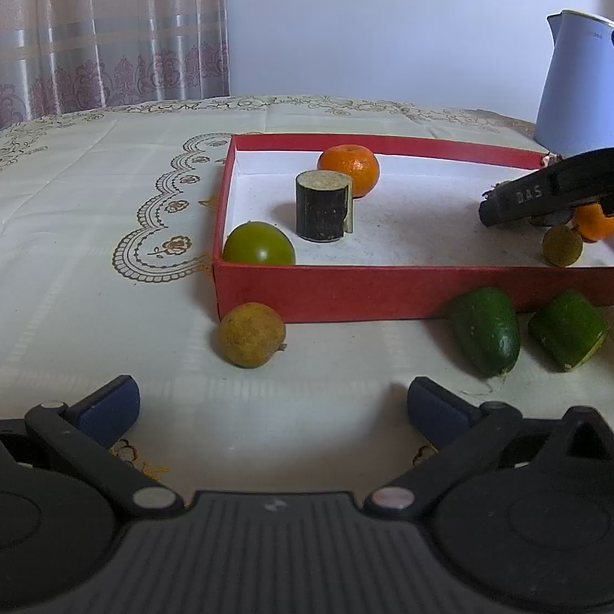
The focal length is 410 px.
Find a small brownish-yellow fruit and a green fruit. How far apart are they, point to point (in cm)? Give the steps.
Small brownish-yellow fruit: pixel (251, 329), depth ≈ 16.0 cm
Green fruit: pixel (253, 242), depth ≈ 18.6 cm
Gap in the image plane ≈ 3.6 cm
Depth gap = 18.6 − 16.0 = 2.6 cm
Straight-line distance = √(gap in the image plane² + depth gap²) = √(3.6² + 2.6²) = 4.4 cm
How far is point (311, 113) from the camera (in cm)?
51.4
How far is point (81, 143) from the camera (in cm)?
44.2
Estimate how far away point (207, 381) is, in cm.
16.3
